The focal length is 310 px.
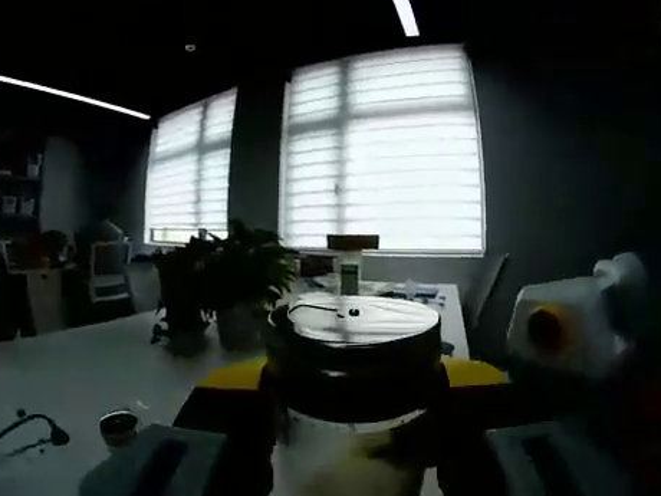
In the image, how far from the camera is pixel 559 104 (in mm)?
1554

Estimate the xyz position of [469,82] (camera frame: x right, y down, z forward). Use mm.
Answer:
(1101, -1324, 1984)

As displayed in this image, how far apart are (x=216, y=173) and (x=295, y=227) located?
1197 mm

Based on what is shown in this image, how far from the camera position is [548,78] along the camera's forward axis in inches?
61.96

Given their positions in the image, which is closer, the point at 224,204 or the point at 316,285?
the point at 316,285

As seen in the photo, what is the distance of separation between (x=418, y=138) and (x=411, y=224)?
68.9 cm

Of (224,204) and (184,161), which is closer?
(224,204)

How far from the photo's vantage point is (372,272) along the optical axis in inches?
94.54

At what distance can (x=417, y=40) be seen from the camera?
2.083 meters

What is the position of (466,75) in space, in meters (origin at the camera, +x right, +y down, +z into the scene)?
(1.087, -1.396, 1.987)

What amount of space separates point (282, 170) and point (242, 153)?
21.72 inches

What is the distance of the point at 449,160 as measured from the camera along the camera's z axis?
83.15 inches

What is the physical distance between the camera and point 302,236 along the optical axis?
2660 millimetres

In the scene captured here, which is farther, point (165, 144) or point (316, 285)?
point (165, 144)

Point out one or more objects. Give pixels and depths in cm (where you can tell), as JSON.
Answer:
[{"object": "white tabletop", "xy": [58, 380]}, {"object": "bottle", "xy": [354, 426], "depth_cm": 8.0}]

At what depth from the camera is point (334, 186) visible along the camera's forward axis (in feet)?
8.256

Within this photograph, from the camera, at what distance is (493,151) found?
189.2 cm

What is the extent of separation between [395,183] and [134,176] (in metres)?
3.785
